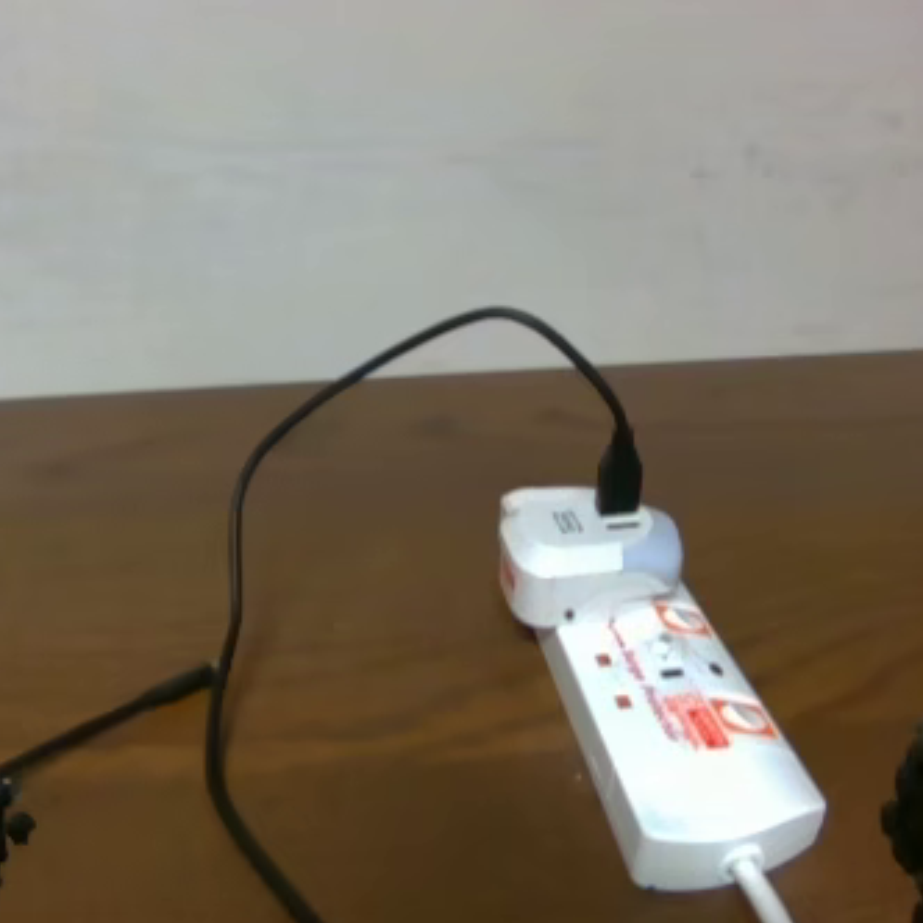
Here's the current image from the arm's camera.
Quick check: width of the white adapter (inches)? 2.5 inches.
Let me know the depth of the white adapter. Answer in inches. 11.0 inches.
